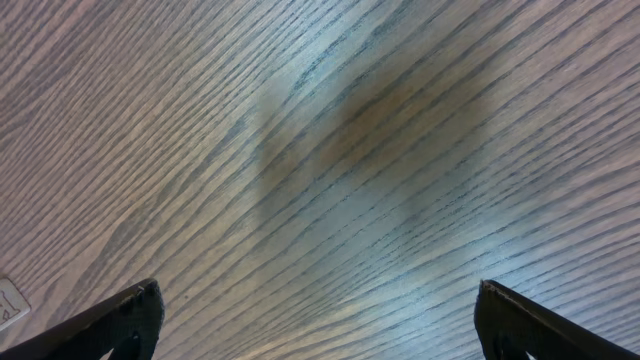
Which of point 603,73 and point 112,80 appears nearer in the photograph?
point 603,73

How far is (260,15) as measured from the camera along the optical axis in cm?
15.3

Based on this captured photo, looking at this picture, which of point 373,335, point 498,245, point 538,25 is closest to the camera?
point 538,25

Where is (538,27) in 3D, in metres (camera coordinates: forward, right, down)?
(0.137, 0.094, -0.064)

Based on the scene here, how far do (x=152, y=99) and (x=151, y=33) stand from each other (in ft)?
0.109

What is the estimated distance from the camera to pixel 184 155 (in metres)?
0.181

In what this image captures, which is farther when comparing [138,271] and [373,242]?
[138,271]

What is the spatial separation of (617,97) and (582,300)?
0.346 feet

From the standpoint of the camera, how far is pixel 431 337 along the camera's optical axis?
0.193 m

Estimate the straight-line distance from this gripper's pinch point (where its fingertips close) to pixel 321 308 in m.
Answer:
0.113

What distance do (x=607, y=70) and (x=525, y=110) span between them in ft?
0.112

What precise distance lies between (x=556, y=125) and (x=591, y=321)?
0.112m

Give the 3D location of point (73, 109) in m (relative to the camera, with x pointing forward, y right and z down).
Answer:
(0.183, -0.139, -0.040)

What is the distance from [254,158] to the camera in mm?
175

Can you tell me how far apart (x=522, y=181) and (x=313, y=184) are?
104 mm

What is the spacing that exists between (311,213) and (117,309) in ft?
0.376

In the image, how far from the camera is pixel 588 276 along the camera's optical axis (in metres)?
0.167

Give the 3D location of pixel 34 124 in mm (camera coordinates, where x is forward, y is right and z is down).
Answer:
(191, -168, -32)

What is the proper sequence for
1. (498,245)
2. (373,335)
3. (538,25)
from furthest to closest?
(373,335), (498,245), (538,25)

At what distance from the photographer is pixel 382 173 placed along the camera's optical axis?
0.167 metres

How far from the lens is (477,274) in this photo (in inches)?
6.93

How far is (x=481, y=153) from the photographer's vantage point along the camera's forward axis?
156 millimetres

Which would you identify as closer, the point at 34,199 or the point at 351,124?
the point at 351,124

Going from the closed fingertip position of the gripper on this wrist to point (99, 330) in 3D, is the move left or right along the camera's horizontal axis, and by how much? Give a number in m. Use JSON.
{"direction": "left", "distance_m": 0.046}

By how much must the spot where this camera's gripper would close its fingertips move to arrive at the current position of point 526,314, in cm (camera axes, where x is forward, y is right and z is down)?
(-2.2, 4.7, -0.4)

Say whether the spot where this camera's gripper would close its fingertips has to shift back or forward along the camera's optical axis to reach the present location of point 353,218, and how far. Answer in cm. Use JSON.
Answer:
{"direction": "forward", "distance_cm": 8.2}

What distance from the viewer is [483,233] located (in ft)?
0.552
